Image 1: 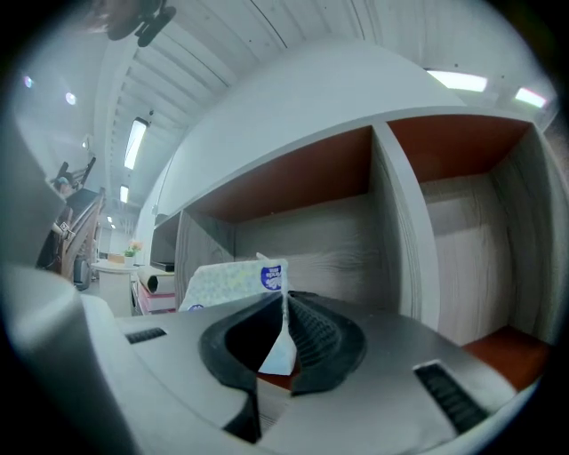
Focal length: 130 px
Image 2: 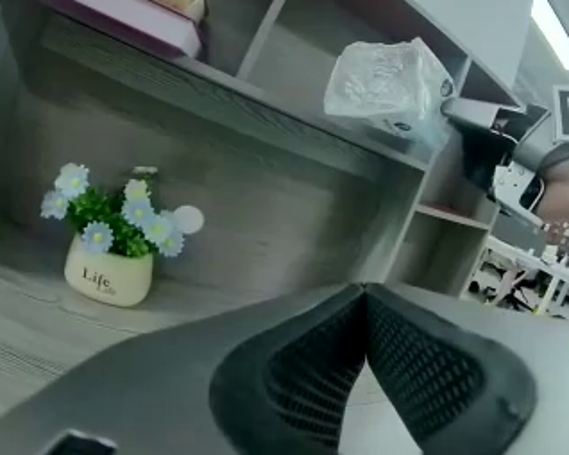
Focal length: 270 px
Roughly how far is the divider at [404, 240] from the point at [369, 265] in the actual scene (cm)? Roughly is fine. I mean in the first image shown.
11 centimetres
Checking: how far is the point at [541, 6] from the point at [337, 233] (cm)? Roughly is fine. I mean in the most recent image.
201 centimetres
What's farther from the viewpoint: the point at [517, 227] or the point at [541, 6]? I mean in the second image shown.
the point at [517, 227]
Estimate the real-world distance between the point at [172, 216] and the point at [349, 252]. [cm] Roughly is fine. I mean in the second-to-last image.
37 centimetres
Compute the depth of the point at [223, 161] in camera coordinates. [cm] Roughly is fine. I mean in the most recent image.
44 centimetres
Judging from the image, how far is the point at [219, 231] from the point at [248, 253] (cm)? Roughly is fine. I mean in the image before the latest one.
8 centimetres
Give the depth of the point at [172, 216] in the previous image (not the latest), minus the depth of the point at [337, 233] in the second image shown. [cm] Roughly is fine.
-29 centimetres
